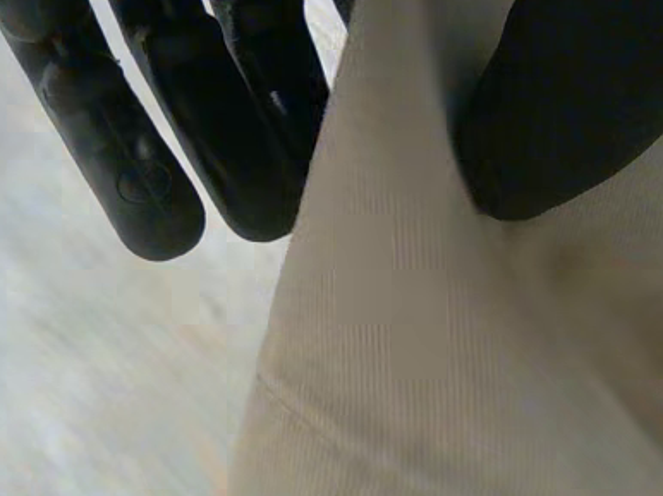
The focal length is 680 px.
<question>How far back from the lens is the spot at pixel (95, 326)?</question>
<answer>661mm</answer>
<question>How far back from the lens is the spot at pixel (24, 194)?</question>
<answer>733mm</answer>
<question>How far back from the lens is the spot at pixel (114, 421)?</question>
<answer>630mm</answer>
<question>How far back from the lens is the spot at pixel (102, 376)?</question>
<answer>646mm</answer>
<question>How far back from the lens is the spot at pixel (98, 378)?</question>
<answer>646mm</answer>
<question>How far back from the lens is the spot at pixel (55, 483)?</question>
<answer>633mm</answer>
